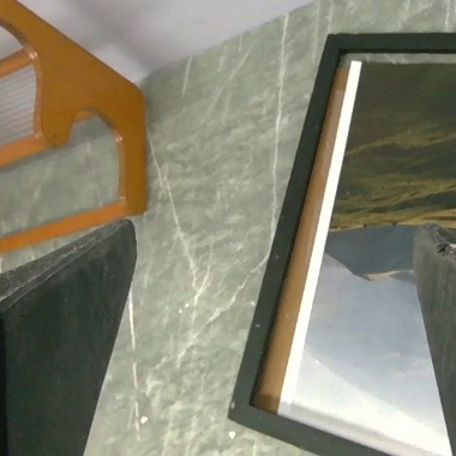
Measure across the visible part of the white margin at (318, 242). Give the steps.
Actual span ≈ 38.9 cm
Opposite edges: (283, 414), (356, 62)
Span in the image = √((356 - 283)² + (414 - 62)²) = 359 px
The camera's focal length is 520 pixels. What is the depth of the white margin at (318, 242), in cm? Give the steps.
Distance from the camera = focal length · actual span / span in the image = 520 · 38.9 / 359 = 56.3 cm
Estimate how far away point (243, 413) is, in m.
0.529
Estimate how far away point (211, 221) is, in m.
0.625
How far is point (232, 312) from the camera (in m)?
0.575
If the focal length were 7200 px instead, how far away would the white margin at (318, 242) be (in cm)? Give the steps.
Distance from the camera = focal length · actual span / span in the image = 7200 · 38.9 / 359 = 780.2 cm
